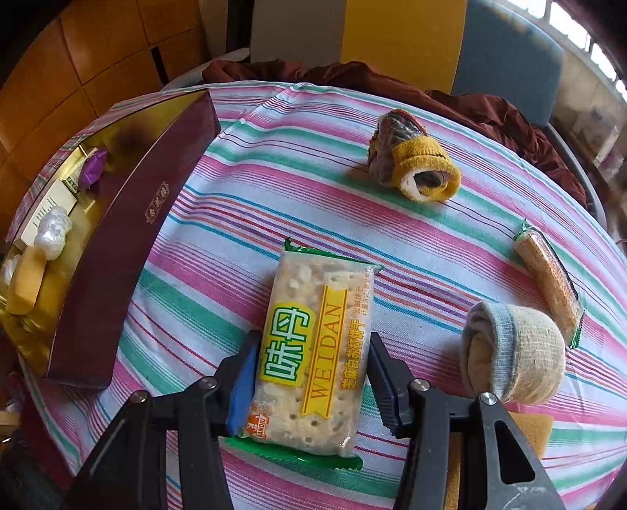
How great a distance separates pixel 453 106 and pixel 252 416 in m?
0.545

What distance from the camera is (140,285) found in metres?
0.157

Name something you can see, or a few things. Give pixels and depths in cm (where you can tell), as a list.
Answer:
- yellow rolled sock (415, 161): 15.0 cm
- green-ended cracker packet (318, 345): 10.6 cm
- sponge (525, 432)
- beige rolled sock (513, 353)
- long biscuit bar (549, 283)

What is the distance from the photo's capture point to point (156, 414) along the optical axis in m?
0.060

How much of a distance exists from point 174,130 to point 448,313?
10.58 inches

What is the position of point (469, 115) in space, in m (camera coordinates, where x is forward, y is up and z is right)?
(0.311, 0.304, 0.300)

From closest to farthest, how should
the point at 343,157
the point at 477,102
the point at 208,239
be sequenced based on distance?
the point at 208,239, the point at 343,157, the point at 477,102

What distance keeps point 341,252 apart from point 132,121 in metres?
0.359

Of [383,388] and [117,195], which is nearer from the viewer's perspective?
[383,388]

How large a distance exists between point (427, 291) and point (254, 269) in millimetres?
120

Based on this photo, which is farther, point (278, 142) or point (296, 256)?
point (278, 142)

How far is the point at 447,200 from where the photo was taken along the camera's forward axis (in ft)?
0.631

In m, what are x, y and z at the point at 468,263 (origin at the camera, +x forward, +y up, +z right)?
(0.164, 0.009, 0.125)

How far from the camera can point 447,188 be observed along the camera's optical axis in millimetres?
172

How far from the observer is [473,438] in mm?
52

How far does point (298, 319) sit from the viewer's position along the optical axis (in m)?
0.111

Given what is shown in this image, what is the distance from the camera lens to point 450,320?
0.144 meters

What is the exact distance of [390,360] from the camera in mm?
92
